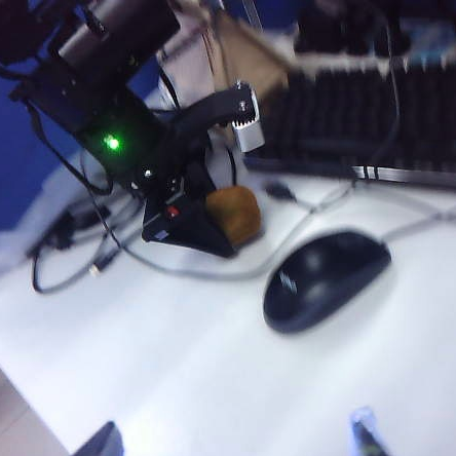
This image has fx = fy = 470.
- Reading this photo left to right like a line of text, which comes first, the kiwi or the smooth rounded dark grey-blue mouse?
= the kiwi
- Would a robot that believes the smooth rounded dark grey-blue mouse is further left than the kiwi in this view be mistaken?
= yes
